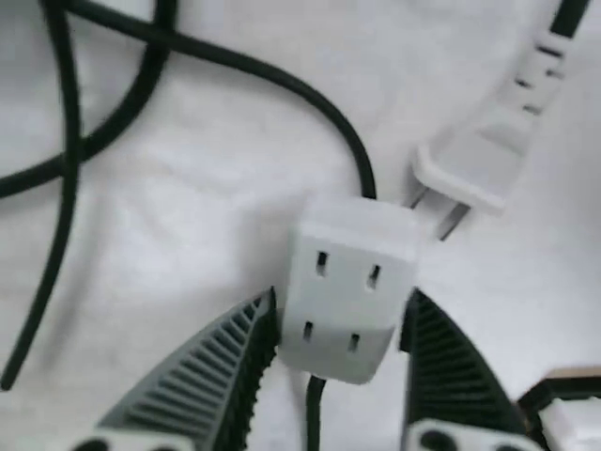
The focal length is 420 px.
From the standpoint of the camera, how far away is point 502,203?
10.4cm

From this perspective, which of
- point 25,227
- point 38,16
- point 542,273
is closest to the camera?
point 38,16

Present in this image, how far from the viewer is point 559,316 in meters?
0.145

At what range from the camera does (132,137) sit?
102 millimetres

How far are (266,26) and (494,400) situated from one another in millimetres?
92

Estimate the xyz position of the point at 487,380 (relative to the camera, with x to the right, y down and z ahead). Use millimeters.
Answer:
(40, 33, 92)

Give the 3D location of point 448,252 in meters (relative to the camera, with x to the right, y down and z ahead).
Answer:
(0.044, 0.008, 0.127)

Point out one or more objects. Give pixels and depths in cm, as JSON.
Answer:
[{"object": "white outlet socket", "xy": [346, 283], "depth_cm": 10.0}, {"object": "white two-prong plug", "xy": [481, 168], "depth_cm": 10.1}]

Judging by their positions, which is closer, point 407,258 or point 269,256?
point 407,258

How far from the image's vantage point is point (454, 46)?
99 mm

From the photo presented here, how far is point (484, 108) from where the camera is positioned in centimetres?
9.8

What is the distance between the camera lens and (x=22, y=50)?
91 millimetres

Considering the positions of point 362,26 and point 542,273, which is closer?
point 362,26

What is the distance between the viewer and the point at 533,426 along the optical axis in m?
0.165

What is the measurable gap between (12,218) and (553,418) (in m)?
0.191

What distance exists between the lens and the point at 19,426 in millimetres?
144
